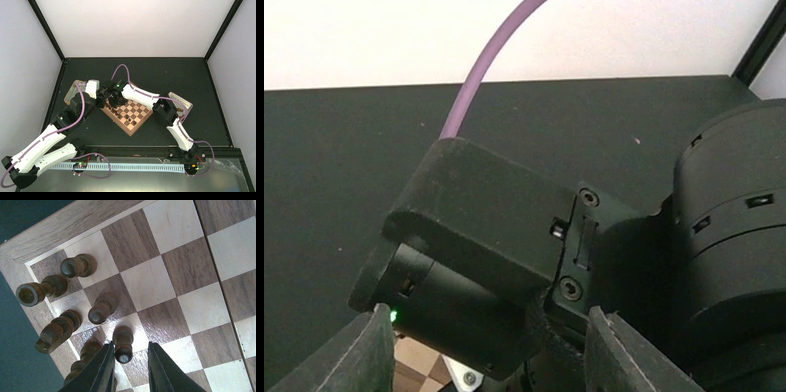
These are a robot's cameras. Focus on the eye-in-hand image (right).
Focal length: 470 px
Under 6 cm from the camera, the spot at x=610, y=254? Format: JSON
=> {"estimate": false}
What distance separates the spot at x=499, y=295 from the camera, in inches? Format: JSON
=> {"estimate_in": 5.4}
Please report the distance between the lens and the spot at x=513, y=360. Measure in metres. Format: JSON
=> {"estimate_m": 0.149}
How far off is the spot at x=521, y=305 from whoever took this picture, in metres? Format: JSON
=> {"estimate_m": 0.137}
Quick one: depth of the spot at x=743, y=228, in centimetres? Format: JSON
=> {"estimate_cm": 10.9}
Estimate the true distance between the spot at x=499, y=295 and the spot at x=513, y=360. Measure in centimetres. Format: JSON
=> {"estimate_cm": 2.6}
